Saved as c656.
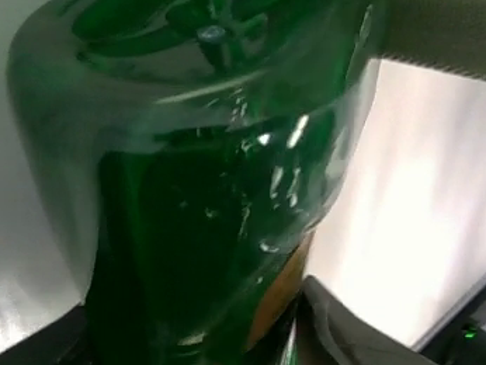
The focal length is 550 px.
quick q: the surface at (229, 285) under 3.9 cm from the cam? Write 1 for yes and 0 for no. 0
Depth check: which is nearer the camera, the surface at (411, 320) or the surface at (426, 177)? surface at (426, 177)
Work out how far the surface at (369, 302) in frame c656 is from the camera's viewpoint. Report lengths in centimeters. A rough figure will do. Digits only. 32
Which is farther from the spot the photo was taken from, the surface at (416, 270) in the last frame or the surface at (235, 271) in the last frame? surface at (416, 270) in the last frame
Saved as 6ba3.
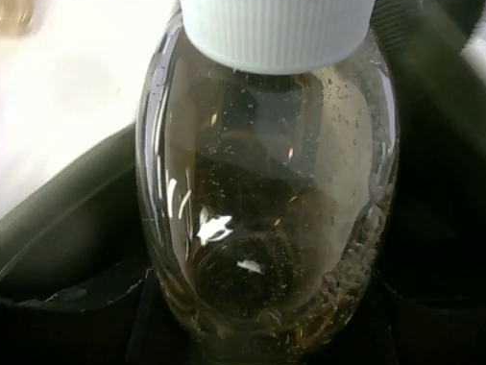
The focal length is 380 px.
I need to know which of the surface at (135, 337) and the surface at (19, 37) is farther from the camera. surface at (19, 37)
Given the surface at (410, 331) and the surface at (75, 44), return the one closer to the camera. surface at (410, 331)
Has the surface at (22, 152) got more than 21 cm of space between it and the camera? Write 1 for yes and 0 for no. 1
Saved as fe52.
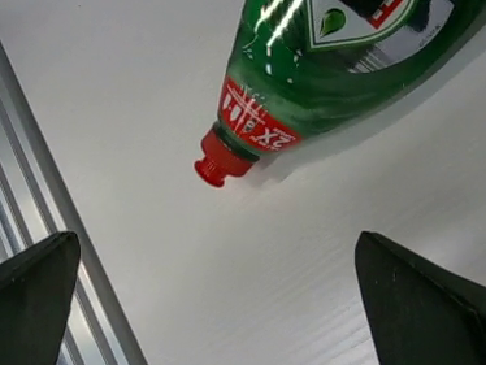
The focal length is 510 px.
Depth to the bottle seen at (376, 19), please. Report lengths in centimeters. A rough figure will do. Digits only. 21
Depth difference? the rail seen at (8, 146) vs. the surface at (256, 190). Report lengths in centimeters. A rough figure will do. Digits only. 12
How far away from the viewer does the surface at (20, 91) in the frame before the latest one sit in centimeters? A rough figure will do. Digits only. 49
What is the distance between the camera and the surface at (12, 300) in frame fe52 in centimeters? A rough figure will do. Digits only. 10
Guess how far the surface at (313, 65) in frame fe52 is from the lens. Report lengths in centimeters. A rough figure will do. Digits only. 22
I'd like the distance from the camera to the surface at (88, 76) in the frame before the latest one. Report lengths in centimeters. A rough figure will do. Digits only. 47
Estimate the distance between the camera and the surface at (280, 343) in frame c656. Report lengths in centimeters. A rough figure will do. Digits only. 12
